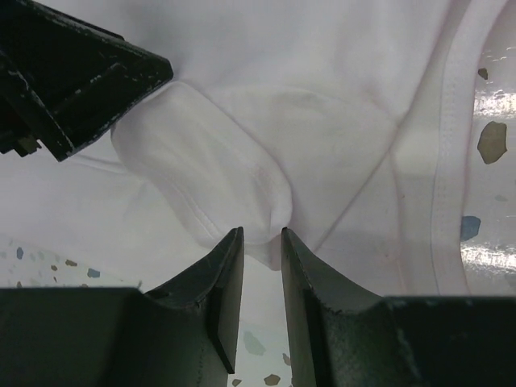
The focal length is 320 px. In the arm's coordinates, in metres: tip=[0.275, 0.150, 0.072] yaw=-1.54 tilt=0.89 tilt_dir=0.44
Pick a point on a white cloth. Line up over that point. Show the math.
White cloth: pixel (291, 121)
Going straight down, the gripper lands at: (301, 220)
Offset right in the image ≈ -0.005 m
Offset up in the image ≈ 0.060 m
Image right, in the arm's axes = (cos(yaw), sin(yaw)) = (cos(-1.54), sin(-1.54)) = (0.031, -1.000)
Image up, in the arm's axes = (-sin(yaw), cos(yaw)) = (1.000, 0.031)
Move = offset right × image right + offset up × image up = -0.005 × (0.031, -1.000) + 0.060 × (1.000, 0.031) = (0.060, 0.007) m
New position = tip + move = (0.275, 0.150) + (0.060, 0.007) = (0.335, 0.157) m
Length of the move = √(0.060² + 0.007²) = 0.060 m
Already lined up (within 0.02 m)? 0.060 ≥ 0.02, so no
